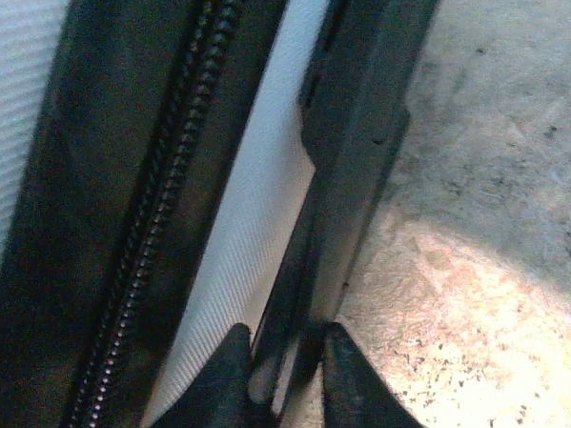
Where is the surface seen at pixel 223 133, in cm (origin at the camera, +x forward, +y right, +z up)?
(9.1, -1.5, 2.0)

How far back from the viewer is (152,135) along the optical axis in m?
0.084

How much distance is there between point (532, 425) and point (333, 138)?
10.2 cm

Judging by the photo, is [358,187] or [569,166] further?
[569,166]

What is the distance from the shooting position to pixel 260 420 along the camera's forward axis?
81 mm

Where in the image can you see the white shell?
(253, 246)

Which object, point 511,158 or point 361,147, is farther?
point 511,158

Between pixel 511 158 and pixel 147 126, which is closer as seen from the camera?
pixel 147 126

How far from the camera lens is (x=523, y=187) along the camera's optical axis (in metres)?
0.114

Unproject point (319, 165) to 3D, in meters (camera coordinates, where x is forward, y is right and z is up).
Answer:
(0.085, 0.008, 0.011)

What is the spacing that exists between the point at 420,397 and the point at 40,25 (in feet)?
0.478

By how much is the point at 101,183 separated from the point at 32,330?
1.46 inches

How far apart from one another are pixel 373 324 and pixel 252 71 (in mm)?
99

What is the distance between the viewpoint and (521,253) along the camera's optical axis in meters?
0.113

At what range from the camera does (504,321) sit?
0.114m

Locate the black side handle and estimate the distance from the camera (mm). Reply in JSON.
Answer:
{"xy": [357, 151], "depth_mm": 84}

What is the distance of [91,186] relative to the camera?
8.0 centimetres

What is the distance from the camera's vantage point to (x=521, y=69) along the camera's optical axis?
0.117 meters

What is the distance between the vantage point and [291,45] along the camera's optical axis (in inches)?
3.67
